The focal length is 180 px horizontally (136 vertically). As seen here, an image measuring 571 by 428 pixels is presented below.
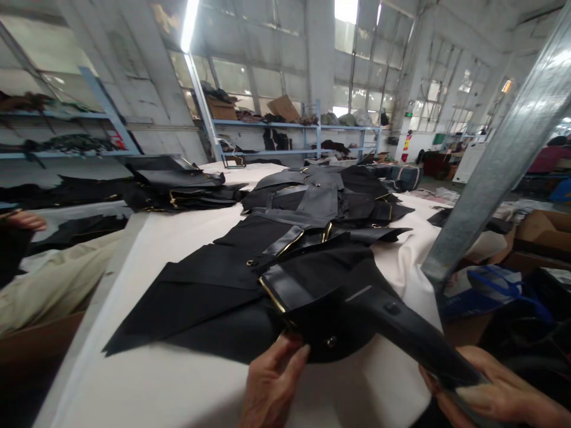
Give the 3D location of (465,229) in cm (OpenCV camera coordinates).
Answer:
(31.5, 3.7, 26.2)

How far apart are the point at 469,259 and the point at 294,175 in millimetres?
1050

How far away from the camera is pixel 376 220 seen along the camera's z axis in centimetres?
60.1

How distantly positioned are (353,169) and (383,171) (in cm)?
141.3

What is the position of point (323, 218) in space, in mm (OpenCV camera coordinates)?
(129, 22, 605)

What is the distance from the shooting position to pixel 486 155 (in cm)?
21.2

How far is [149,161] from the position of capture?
106.1 cm

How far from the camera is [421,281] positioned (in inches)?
13.27

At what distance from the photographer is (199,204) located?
3.259 ft

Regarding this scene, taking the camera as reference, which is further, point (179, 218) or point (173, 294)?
point (179, 218)

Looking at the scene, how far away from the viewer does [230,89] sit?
341.9 centimetres

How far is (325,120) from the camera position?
140.19 inches

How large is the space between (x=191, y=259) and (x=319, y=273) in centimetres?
37.6

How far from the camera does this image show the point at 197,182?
1091mm

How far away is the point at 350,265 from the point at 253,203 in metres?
0.561

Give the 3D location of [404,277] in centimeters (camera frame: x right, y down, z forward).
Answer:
(26.4, 19.2, 36.2)

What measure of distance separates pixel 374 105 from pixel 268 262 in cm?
598.2

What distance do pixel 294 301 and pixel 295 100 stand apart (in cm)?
487.2

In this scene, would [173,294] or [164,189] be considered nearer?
[173,294]

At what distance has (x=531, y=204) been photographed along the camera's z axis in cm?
130.7
